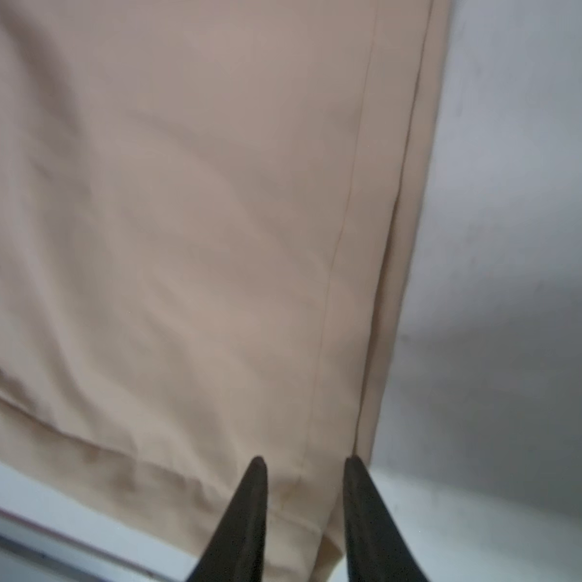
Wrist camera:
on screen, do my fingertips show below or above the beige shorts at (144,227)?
below
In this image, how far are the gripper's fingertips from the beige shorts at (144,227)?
~5.3 in
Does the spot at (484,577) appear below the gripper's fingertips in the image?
yes
